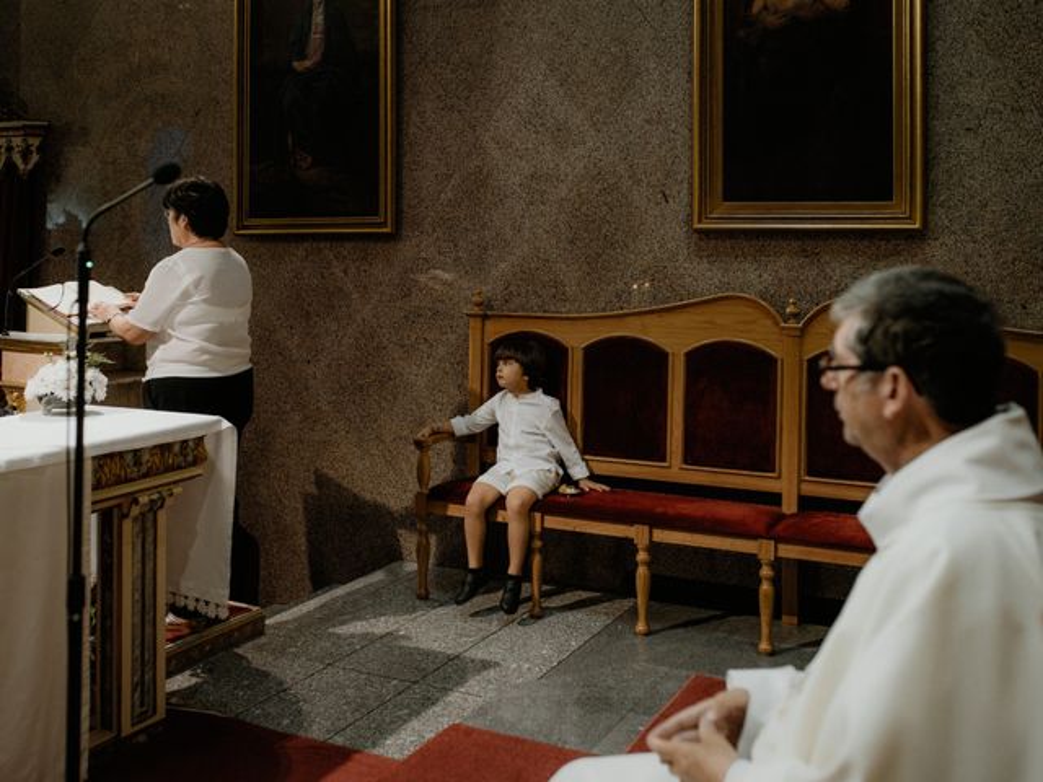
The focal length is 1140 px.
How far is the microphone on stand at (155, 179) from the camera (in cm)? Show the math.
Edges: (79, 245), (178, 163)
True size: about 26.7 cm
Size in pixels = sqrt((178 - 79)^2 + (245 - 163)^2) = 129 px
Distance = focal length * true size / size in pixels = 1140 * 26.7 / 129 = 236.0 cm
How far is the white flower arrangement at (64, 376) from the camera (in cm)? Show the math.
Edges: (26, 382), (108, 383)
True size: about 26.3 cm
Size in pixels = sqrt((108 - 26)^2 + (383 - 382)^2) = 82 px
Distance = focal length * true size / size in pixels = 1140 * 26.3 / 82 = 365.6 cm
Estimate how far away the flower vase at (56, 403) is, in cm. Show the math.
Edges: (39, 403), (75, 405)
True size: about 11.8 cm
Size in pixels = sqrt((75 - 39)^2 + (405 - 403)^2) = 36 px
Distance = focal length * true size / size in pixels = 1140 * 11.8 / 36 = 373.7 cm
